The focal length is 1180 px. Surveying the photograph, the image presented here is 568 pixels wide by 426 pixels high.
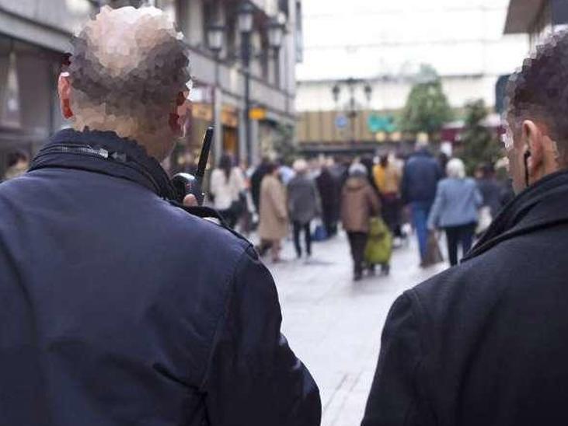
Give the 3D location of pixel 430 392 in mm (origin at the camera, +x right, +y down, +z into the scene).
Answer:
(229, 280, 1856)

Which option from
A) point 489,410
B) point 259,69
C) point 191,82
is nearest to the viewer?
point 489,410

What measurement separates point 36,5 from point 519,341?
1741 centimetres

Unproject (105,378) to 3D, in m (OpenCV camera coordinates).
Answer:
(-0.29, 0.26, 1.89)

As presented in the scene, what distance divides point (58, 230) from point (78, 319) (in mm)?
161

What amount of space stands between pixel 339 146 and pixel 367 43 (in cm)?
648

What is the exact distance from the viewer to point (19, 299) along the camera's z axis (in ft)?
6.39

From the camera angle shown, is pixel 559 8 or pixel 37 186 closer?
pixel 37 186

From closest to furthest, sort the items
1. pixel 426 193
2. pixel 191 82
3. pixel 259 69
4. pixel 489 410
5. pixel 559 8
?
pixel 489 410 → pixel 191 82 → pixel 559 8 → pixel 426 193 → pixel 259 69

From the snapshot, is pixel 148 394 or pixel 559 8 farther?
pixel 559 8

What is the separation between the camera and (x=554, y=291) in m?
1.84

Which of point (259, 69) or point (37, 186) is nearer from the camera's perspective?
point (37, 186)

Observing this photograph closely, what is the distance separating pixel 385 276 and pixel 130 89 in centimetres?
1401

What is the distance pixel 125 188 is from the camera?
2039 millimetres

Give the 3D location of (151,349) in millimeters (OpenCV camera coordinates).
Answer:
(-214, 220, 1901)

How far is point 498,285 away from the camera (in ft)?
6.08

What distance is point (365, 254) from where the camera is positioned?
51.9 feet

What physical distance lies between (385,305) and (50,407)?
10.8 metres

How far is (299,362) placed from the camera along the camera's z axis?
2.12 metres

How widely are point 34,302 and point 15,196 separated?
0.69 feet

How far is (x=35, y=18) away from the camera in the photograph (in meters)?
18.3

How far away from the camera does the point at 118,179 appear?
81.2 inches

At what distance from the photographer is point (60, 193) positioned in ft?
6.62
